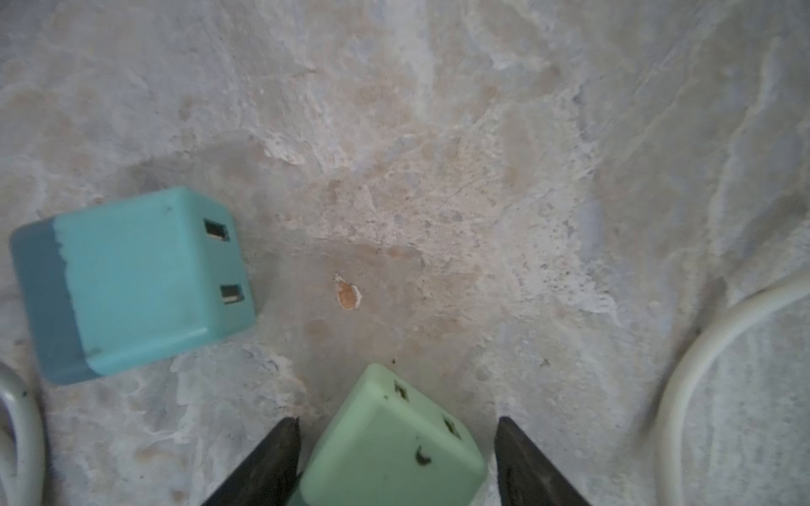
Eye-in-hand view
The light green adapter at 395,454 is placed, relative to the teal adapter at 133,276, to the right in this shot.
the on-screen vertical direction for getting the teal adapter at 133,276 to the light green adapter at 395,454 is down
